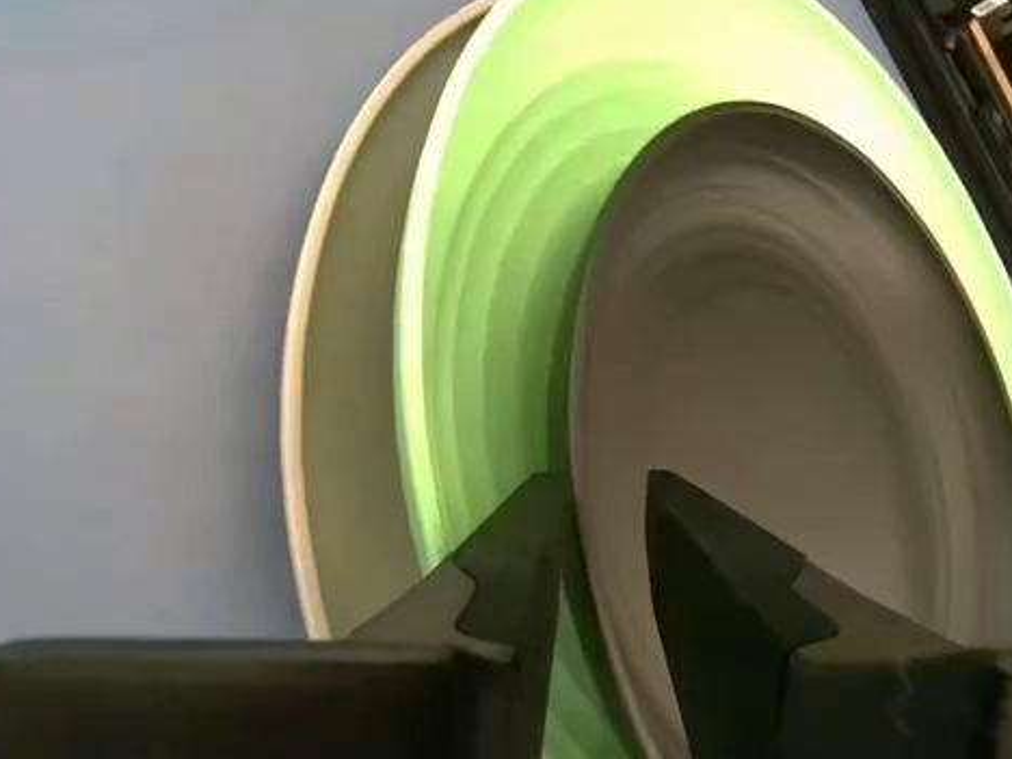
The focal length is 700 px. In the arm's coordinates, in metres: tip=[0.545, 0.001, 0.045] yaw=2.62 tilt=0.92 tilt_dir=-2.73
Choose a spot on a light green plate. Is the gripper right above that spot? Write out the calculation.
Light green plate: pixel (597, 57)
Where the gripper would land: (458, 527)
Error right in the image ≈ 0.018 m
Error up in the image ≈ 0.111 m
Image right, in the arm's axes = (cos(yaw), sin(yaw)) = (cos(2.62), sin(2.62)) = (-0.867, 0.498)
Image up, in the arm's axes = (-sin(yaw), cos(yaw)) = (-0.498, -0.867)
Move = error right · image right + error up · image up = 0.018 · (-0.867, 0.498) + 0.111 · (-0.498, -0.867) = (-0.071, -0.087) m
Goal = tip + move = (0.545, 0.001) + (-0.071, -0.087) = (0.474, -0.086) m
Length of the move = √((-0.071)² + (-0.087)²) = 0.112 m
Lined up (within 0.02 m)? 0.112 ≥ 0.02, so no
